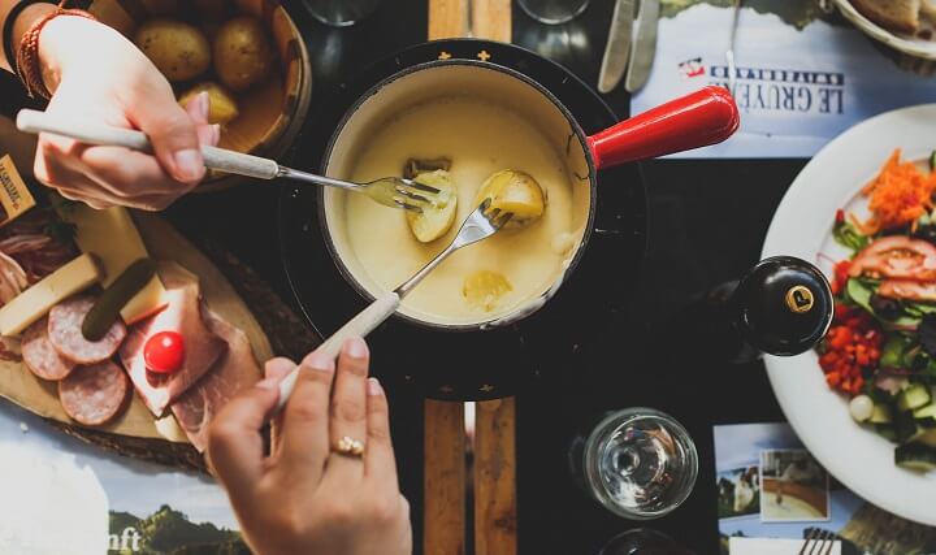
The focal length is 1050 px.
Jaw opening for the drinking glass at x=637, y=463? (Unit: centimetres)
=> Around 8.9 cm
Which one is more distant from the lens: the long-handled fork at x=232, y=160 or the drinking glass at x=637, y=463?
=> The drinking glass
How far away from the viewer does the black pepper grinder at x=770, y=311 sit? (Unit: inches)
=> Around 29.2 in
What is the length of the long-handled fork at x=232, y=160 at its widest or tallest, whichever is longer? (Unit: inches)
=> Around 10.4 in
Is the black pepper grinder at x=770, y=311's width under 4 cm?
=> No
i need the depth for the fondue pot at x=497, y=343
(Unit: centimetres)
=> Around 77.7 cm
